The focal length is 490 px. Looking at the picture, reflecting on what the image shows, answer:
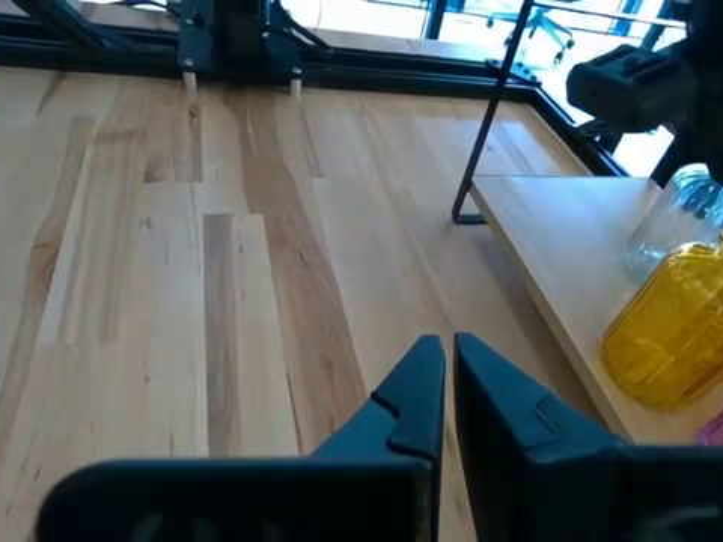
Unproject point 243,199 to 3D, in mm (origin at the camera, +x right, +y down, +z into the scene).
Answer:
(-94, -57, 401)

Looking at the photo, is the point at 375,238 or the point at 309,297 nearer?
the point at 309,297

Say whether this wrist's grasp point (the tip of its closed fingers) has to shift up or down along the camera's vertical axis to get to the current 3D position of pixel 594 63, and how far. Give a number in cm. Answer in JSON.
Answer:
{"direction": "up", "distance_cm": 11.9}

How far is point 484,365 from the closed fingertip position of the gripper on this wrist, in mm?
23

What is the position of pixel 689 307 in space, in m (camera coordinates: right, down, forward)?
(0.159, 0.018, 0.224)

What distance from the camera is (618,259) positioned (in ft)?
1.144

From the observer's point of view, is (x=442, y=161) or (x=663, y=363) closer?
(x=663, y=363)

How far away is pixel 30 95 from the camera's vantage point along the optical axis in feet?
1.499

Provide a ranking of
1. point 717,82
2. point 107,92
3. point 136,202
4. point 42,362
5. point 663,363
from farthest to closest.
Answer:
point 107,92 → point 136,202 → point 42,362 → point 663,363 → point 717,82

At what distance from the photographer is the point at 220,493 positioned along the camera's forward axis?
0.036 m

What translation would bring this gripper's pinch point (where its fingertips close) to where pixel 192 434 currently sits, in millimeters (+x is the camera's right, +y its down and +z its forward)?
(-106, 66, 151)

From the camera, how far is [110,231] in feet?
1.162

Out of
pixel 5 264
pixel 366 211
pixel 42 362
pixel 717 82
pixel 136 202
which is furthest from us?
pixel 366 211

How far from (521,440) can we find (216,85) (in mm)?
544

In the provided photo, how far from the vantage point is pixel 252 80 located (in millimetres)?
532

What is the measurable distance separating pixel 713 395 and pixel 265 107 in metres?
0.457

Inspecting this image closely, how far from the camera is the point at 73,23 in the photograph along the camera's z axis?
47.6 cm

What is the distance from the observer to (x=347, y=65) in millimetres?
585

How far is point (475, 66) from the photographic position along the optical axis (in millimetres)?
640

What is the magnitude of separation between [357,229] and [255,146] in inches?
5.44

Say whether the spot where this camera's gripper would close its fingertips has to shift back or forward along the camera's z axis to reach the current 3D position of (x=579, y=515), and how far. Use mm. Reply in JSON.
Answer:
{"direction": "back", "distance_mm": 65}

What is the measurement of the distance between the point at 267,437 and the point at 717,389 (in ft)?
0.842

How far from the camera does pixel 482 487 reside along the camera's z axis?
0.249 ft

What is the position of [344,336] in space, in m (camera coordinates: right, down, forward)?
(-0.010, 0.042, 0.318)

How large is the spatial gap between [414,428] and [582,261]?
1.038ft

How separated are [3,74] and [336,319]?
40.7cm
